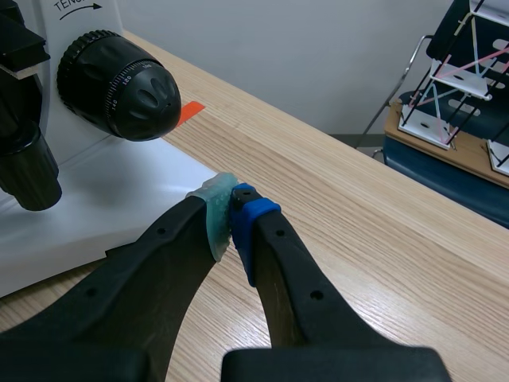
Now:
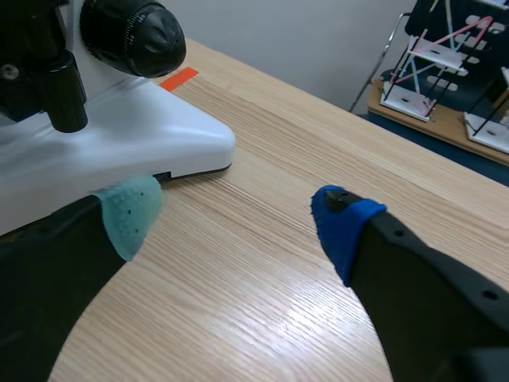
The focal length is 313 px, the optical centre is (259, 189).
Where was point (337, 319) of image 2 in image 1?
out of view
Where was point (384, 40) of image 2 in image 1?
[404, 63]
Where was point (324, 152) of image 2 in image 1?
[338, 205]
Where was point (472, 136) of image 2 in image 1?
[496, 167]
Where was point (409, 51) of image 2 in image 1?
[431, 76]
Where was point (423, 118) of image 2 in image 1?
[444, 146]
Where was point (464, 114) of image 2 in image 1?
[488, 142]
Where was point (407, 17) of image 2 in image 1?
[429, 40]
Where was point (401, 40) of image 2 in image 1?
[422, 62]
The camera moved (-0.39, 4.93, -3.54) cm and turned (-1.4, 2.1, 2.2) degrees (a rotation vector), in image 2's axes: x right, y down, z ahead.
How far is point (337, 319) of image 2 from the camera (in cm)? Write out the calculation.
Match in image 1: out of view, so can't triangulate
Depth by eye ≈ 24.5 cm
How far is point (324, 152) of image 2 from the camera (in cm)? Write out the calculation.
Match in image 1: (338, 205)
Lens distortion: small
With the camera's turn undone = (338, 205) rotated by (1.4, -2.1, -2.2) degrees = (326, 194)
Disparity in y = 194 - 152 = 42 px
Pixels from centre = 194 - 189 = 5 px
Depth = (focal length × move down - pixels from centre × move ahead) / disparity = (313 × 4.93 - 5 × (-3.54)) / 42 = (1543.09 - (-17.7)) / 42 = 1560.79 / 42 = 37.2 cm
